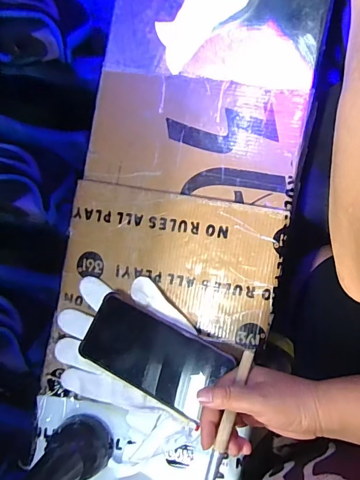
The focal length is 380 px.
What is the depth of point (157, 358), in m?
0.404
